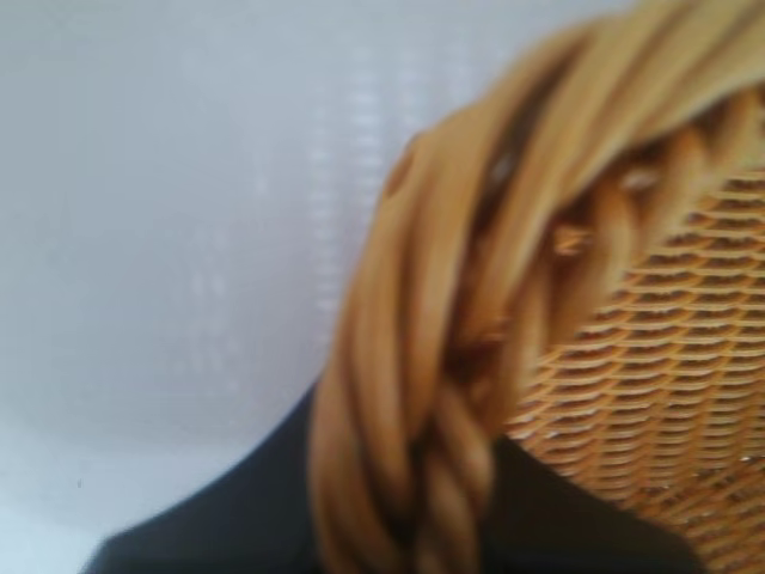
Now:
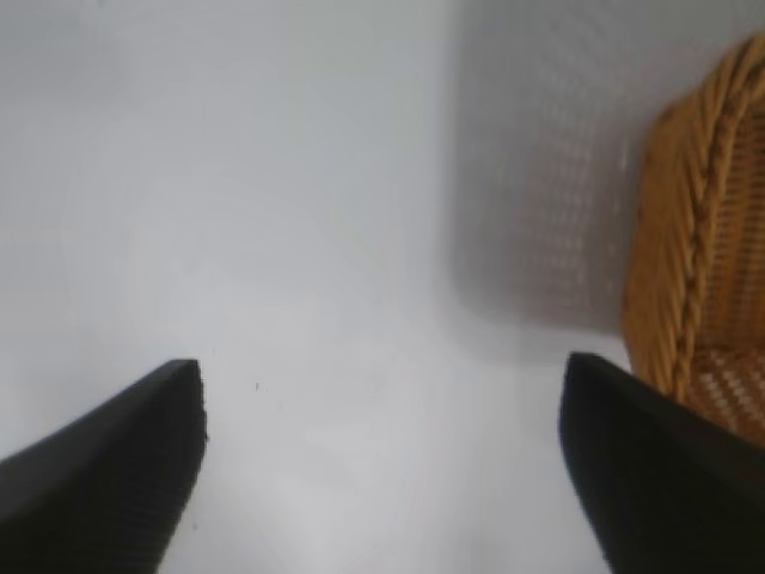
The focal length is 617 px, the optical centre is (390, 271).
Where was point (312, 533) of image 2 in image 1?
out of view
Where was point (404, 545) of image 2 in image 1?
out of view
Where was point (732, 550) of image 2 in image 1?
on the gripper
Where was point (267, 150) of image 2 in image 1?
out of view
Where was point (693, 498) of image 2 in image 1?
on the gripper
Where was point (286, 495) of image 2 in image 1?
out of view
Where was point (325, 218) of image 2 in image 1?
out of view
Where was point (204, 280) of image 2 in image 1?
out of view
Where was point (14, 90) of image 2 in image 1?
out of view
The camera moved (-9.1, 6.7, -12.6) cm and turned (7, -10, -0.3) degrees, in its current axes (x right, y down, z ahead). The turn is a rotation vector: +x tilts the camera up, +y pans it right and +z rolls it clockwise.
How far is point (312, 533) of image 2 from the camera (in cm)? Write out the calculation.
Match in image 1: out of view, so can't triangulate
Depth by eye ≈ 33.3 cm
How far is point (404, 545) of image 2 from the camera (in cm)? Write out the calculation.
Match in image 1: out of view, so can't triangulate
Depth by eye ≈ 34.3 cm
